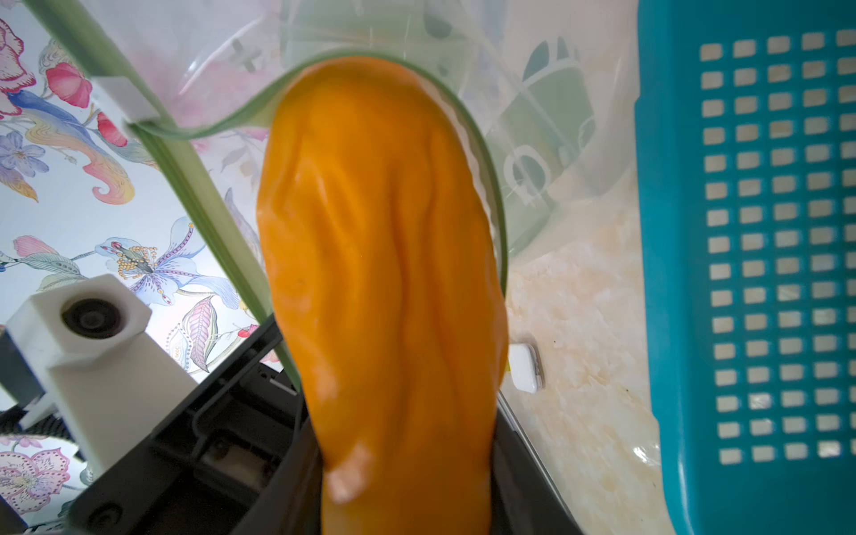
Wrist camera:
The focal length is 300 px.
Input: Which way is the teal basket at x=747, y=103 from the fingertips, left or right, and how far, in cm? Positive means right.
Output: +13.8
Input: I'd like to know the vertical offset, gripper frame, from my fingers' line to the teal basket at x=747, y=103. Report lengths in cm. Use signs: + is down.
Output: -8.5
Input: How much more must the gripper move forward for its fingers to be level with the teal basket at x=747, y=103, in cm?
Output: 7.8
